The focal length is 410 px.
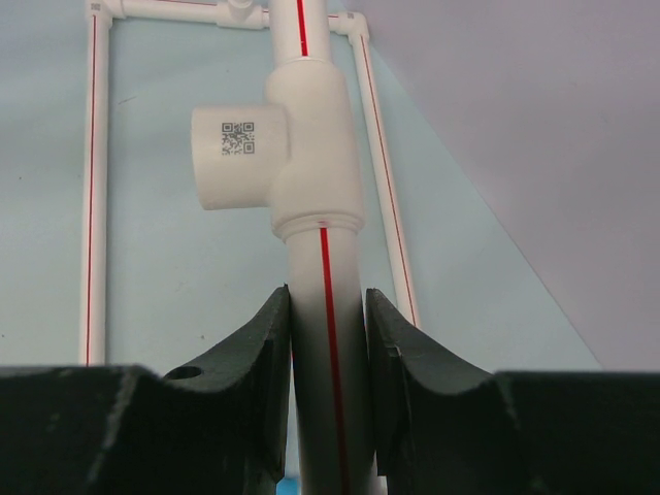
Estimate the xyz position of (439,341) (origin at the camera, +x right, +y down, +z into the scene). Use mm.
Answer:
(146, 128, 560)

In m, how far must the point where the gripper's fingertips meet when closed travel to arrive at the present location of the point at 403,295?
0.43

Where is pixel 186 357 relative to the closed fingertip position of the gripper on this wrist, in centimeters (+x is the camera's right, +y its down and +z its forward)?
(-17.6, 11.1, 32.9)

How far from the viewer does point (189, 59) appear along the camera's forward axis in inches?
23.80

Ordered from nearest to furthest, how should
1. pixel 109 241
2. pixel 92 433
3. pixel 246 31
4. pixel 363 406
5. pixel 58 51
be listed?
pixel 92 433, pixel 363 406, pixel 109 241, pixel 58 51, pixel 246 31

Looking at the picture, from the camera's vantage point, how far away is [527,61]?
0.48 meters

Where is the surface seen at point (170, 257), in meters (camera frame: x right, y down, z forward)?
(-0.208, 0.010, 0.509)

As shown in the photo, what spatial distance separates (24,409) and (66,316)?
51.7cm

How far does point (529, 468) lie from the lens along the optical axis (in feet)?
0.10

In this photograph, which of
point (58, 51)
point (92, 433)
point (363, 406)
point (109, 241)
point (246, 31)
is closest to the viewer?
point (92, 433)

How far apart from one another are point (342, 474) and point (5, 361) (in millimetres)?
478

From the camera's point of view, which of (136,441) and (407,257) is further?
(407,257)

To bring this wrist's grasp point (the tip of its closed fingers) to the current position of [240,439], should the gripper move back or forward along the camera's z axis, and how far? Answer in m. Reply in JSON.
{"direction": "back", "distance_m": 0.093}

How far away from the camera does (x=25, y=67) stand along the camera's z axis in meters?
0.54

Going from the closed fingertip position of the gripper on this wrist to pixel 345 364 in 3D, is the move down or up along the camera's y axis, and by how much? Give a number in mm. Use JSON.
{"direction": "down", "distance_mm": 21}

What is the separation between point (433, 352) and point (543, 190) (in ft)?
1.77

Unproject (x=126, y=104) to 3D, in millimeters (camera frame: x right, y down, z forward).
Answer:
(-291, -203, 558)

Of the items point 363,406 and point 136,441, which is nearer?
point 136,441

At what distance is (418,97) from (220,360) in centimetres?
66.3

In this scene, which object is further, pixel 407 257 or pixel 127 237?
pixel 407 257

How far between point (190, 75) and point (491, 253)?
531 mm

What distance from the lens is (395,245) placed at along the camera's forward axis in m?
0.59

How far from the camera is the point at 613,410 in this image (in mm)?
33

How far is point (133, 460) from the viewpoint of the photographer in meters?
0.03

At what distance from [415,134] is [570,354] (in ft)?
1.37

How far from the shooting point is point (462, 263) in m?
0.61

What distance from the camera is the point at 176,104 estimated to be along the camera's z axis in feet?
1.89
